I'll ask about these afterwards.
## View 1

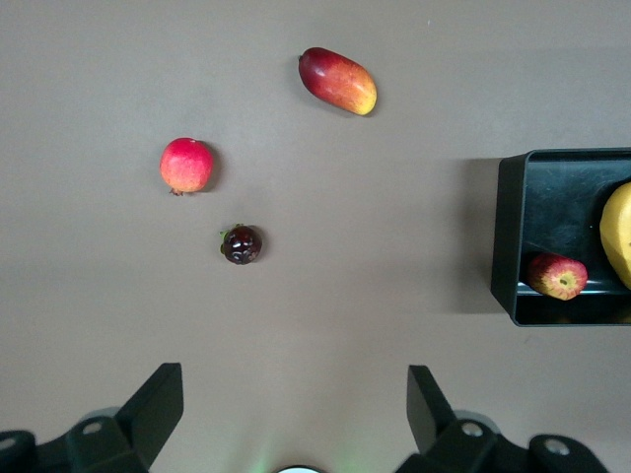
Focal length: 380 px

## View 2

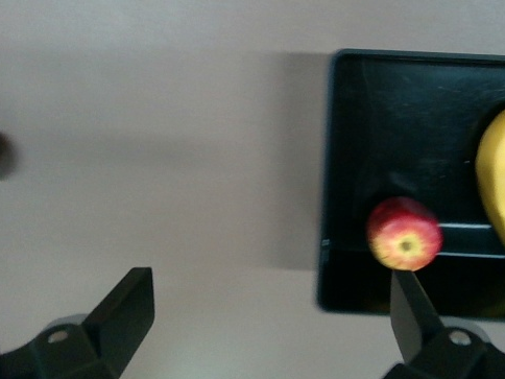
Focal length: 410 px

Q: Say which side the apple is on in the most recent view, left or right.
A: Right
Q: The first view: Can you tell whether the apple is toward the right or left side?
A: Right
